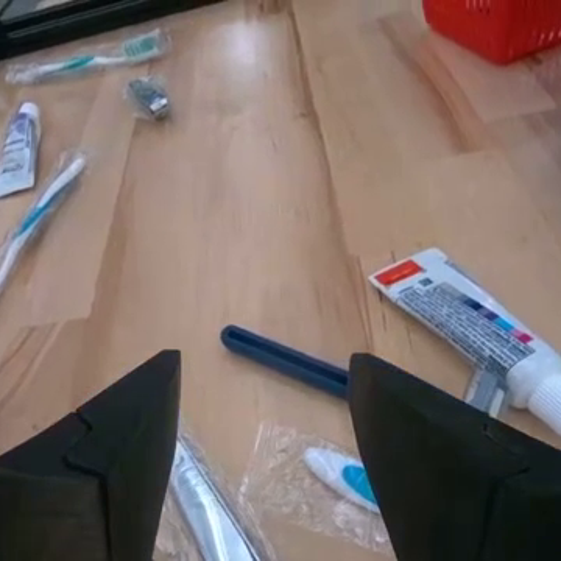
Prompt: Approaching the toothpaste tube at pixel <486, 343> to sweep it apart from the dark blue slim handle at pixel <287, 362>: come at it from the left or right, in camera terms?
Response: left

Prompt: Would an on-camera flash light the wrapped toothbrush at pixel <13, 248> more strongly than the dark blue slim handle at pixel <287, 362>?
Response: no

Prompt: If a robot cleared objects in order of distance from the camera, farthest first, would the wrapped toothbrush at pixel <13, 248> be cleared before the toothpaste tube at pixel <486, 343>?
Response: yes

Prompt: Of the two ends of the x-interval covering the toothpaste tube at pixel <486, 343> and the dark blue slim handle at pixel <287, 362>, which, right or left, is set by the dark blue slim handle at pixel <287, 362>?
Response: left

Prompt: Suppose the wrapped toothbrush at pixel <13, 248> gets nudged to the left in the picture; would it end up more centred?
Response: no

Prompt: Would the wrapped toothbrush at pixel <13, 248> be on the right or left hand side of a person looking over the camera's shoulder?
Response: left

